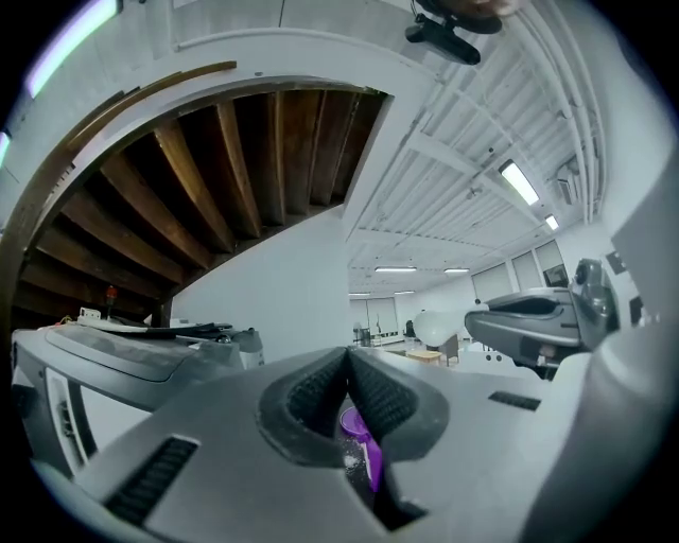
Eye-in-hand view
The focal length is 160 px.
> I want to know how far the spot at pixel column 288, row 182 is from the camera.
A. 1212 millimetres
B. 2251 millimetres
A
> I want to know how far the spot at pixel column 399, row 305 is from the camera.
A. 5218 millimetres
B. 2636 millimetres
A
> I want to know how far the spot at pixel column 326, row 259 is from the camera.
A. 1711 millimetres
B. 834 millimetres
A
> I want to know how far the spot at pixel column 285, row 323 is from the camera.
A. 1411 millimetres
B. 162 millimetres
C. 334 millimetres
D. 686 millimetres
A
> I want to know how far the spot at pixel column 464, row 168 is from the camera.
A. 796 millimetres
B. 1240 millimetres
B
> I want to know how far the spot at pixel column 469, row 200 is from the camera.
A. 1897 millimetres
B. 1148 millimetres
A
